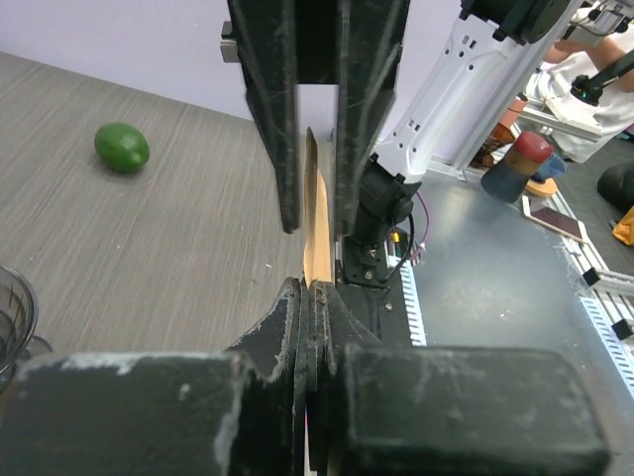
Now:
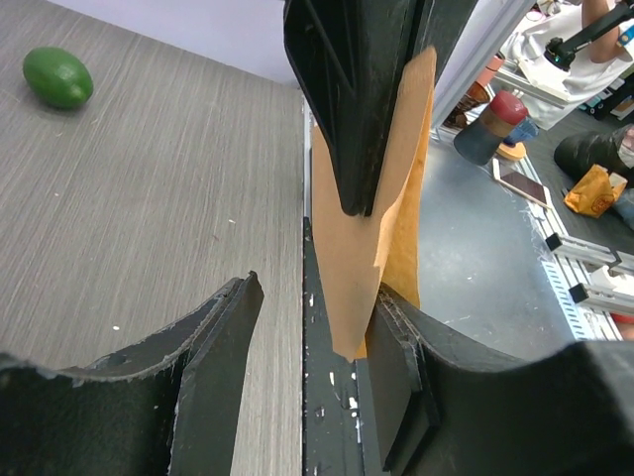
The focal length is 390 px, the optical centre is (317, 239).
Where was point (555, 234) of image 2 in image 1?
[592, 269]
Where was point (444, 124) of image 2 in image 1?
[470, 165]
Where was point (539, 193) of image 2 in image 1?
[573, 228]
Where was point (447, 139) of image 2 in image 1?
[474, 179]
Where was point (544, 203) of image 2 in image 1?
[579, 238]
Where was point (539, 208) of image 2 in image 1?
[574, 243]
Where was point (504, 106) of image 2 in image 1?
[528, 146]
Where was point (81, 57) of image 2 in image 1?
[140, 127]
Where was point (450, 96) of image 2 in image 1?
[474, 139]
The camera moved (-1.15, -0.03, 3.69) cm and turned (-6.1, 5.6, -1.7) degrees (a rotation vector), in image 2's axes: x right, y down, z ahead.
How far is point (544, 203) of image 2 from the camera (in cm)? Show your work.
Match in image 1: (579, 238)
Lens distortion: small
Without the rotation = (579, 238) rotated by (6.1, -5.6, 1.7) degrees = (529, 204)
Disparity in x = 529 - 544 = -15 px
Pixels from centre = 529 - 317 = 212 px
Depth = (focal length * move right - pixels from centre * move ahead) / disparity = (390 * (-1.15) - 212 * 3.69) / (-15) = (-448.5 - 782.28) / (-15) = -1230.78 / (-15) = 82.1 cm
